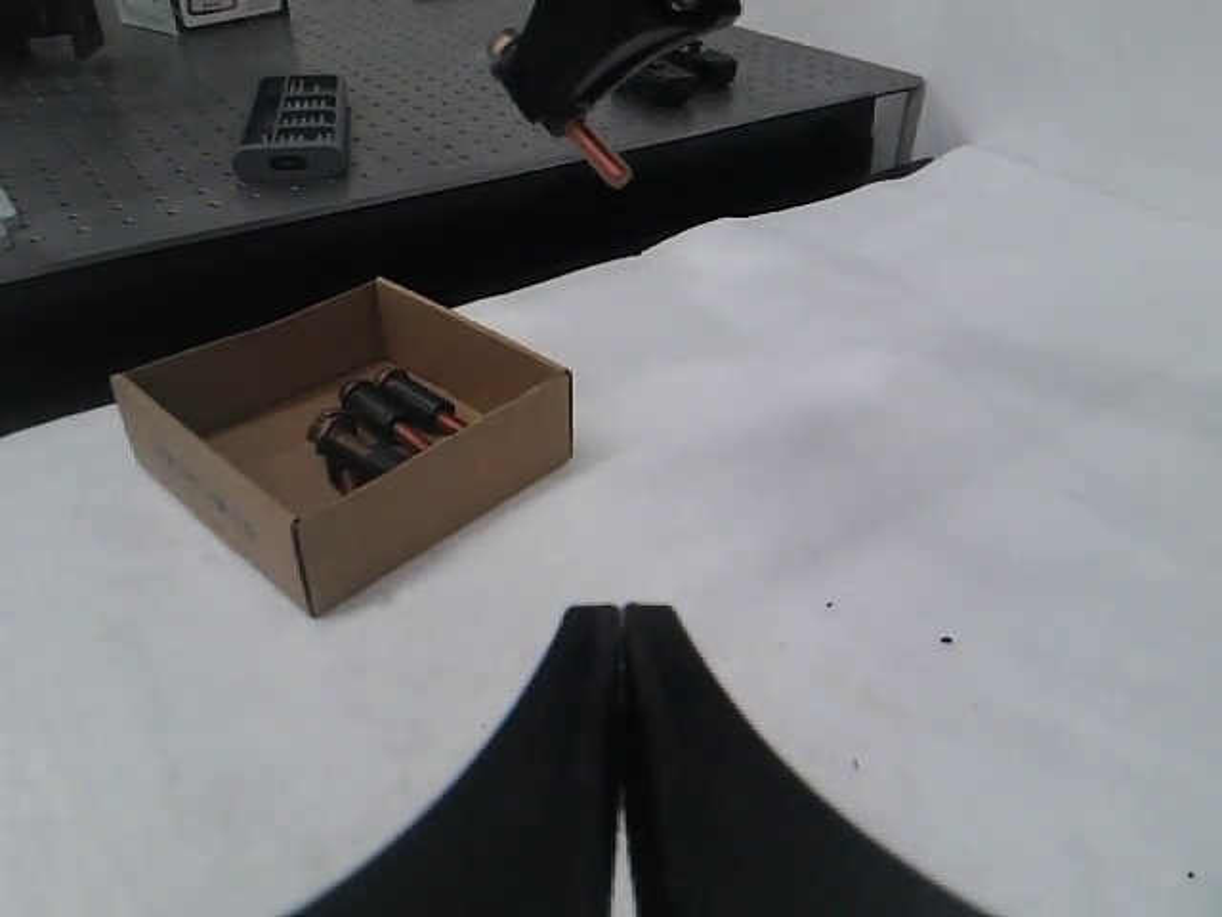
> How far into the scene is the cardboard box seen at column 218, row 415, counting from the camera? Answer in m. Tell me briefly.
From the lens, the cardboard box seen at column 218, row 415 is about 0.47 metres away.
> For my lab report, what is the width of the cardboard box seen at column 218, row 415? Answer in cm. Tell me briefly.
Measured across, the cardboard box seen at column 218, row 415 comes to 17 centimetres.
